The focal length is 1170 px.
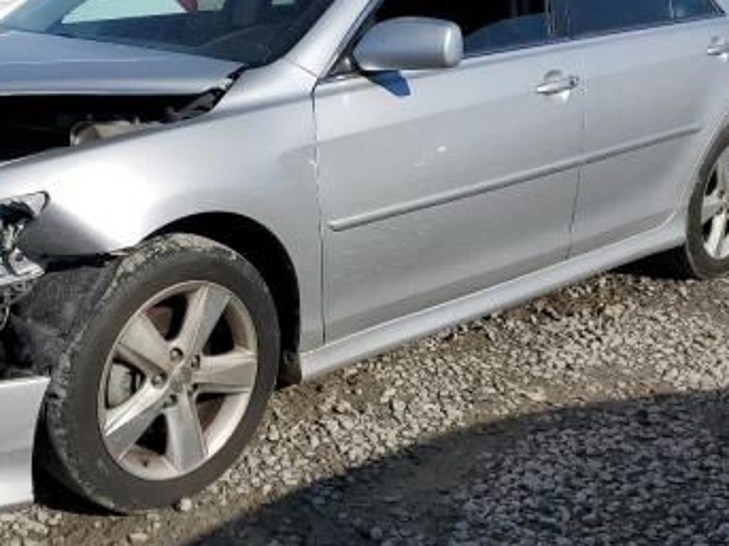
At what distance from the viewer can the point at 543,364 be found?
4398 millimetres

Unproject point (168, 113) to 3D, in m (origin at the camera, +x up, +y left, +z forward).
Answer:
(0.45, 0.55, 3.22)

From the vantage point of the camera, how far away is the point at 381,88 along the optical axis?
11.7 feet

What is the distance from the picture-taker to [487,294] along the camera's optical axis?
4106 millimetres

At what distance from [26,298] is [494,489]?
1.48 m

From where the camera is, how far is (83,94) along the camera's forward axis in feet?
10.1

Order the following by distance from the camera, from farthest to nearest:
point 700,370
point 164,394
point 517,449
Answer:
point 700,370 → point 517,449 → point 164,394

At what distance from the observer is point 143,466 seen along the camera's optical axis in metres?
3.14

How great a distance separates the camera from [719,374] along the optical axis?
4399mm

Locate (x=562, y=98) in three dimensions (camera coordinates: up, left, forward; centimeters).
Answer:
(61, -69, 415)

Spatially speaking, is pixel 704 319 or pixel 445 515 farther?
pixel 704 319

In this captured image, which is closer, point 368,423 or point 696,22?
point 368,423

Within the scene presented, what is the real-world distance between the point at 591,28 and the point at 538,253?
87 centimetres

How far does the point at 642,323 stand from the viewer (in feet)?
15.9

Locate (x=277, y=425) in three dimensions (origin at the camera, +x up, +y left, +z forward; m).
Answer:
(-0.49, 0.28, 3.77)

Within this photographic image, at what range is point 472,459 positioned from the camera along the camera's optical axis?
3648 mm

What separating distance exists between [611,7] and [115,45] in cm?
195

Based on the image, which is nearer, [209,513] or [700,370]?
[209,513]

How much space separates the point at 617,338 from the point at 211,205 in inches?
84.9

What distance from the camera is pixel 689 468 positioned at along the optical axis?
12.1 feet

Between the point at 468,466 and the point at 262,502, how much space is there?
0.67 metres

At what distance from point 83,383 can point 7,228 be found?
0.43m

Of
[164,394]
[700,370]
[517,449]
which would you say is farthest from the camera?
[700,370]
